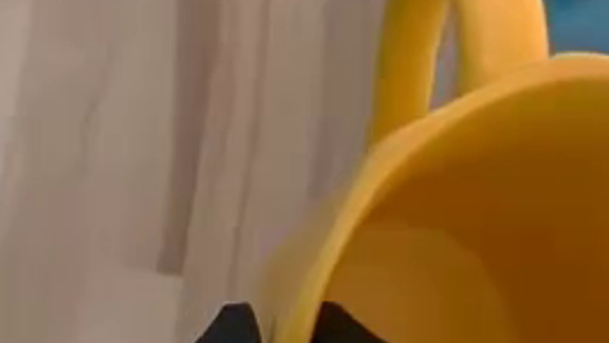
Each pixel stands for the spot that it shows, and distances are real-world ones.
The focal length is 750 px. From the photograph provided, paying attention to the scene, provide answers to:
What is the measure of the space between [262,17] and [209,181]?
0.09 metres

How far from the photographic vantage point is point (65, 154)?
34.6cm

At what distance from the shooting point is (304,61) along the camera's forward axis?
0.41 metres

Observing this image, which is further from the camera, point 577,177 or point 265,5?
point 265,5

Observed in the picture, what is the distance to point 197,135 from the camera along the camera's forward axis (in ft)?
1.24

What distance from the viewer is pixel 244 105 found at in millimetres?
390

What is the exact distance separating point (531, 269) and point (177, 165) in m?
0.25

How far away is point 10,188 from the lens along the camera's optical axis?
33.3cm

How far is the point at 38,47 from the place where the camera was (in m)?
0.34

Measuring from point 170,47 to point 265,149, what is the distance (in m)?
0.07

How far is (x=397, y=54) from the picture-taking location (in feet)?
0.46

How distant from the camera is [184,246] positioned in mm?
371

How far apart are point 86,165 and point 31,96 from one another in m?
0.04

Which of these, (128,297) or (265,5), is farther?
(265,5)

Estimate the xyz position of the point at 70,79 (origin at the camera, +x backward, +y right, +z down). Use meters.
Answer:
(-0.349, -0.112, -0.044)

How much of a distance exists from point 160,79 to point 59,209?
82mm

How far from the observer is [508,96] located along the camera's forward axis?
105mm

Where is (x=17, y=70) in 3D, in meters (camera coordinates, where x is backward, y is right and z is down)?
(-0.337, -0.134, -0.047)

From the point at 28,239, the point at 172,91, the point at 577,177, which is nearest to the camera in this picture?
the point at 577,177

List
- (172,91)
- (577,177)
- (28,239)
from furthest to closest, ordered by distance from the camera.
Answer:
(172,91) > (28,239) > (577,177)

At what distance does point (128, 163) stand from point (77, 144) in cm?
2.6

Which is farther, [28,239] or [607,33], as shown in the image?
[28,239]

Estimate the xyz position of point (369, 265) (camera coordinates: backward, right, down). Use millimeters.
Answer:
(-146, 12, 18)
